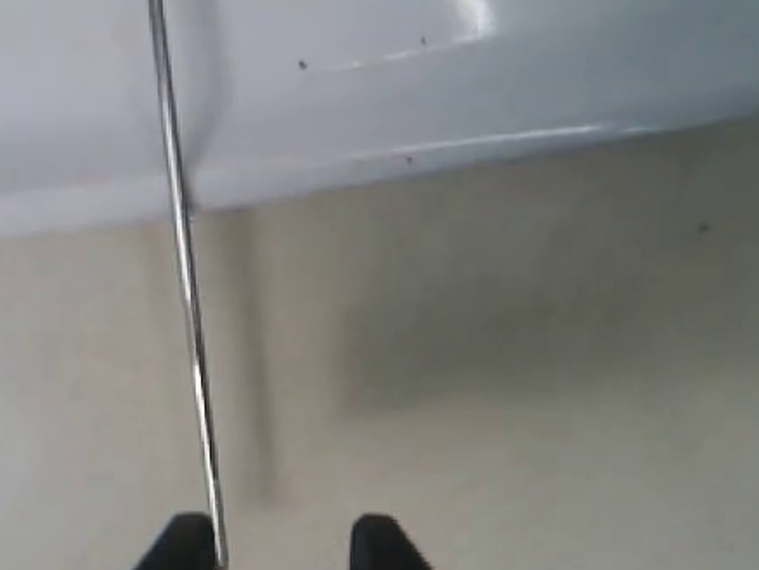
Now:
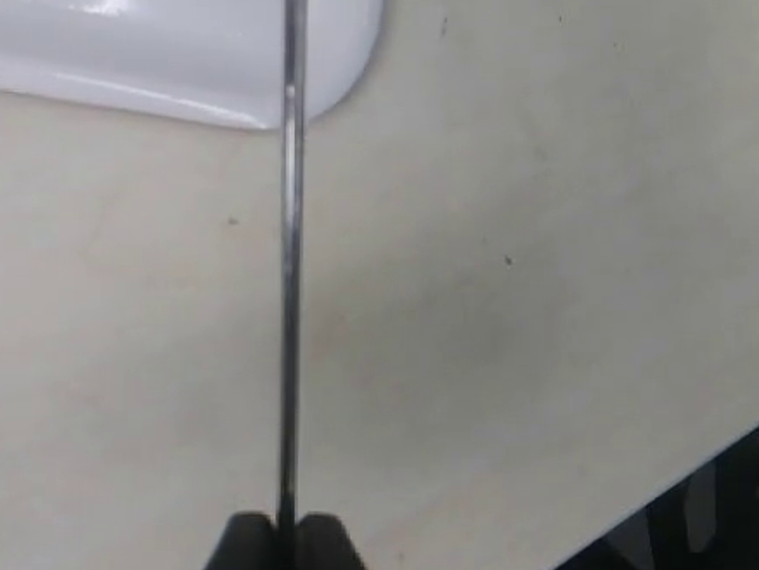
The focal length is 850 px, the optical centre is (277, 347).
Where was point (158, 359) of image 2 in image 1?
[631, 404]
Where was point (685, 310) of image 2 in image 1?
out of view
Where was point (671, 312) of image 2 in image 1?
out of view
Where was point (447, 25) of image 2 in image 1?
out of view
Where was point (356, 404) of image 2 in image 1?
out of view
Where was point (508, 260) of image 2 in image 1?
out of view
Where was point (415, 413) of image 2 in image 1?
out of view
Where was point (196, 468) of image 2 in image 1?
[686, 510]
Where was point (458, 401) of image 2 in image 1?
out of view
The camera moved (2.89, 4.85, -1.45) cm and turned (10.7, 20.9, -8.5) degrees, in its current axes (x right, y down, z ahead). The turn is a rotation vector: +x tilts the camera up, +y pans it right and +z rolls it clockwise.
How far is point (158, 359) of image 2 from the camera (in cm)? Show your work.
Match in image 1: (631, 404)
Lens distortion: small
Without the rotation = (631, 404) rotated by (-10.7, -20.9, 8.5) degrees = (285, 586)
Shift in y = 586 − 359 = 227 px
Pixels from centre = 586 − 347 = 239 px
Depth = (focal length × move down − pixels from centre × move ahead) ÷ shift = (850 × 4.85 − 239 × (-1.45)) ÷ 227 = (4122.5 − (-346.55)) ÷ 227 = 4469.05 ÷ 227 = 19.7 cm
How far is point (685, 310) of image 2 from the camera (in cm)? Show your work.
Match in image 1: out of view, so can't triangulate
Depth ≈ 28.1 cm
